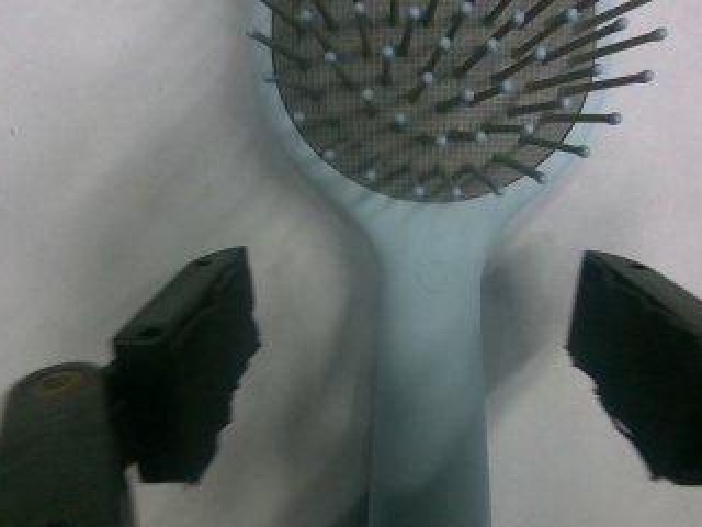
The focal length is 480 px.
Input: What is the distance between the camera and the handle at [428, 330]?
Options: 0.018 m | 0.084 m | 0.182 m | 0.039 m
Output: 0.084 m
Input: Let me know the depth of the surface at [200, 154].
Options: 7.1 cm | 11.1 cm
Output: 11.1 cm
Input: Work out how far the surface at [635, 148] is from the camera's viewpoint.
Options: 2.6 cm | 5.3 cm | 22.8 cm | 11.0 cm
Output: 11.0 cm
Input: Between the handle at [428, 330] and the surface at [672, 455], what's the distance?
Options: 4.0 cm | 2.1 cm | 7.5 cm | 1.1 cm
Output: 4.0 cm
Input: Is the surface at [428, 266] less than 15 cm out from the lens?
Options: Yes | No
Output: Yes
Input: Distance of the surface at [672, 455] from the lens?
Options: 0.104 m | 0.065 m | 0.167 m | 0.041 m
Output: 0.065 m
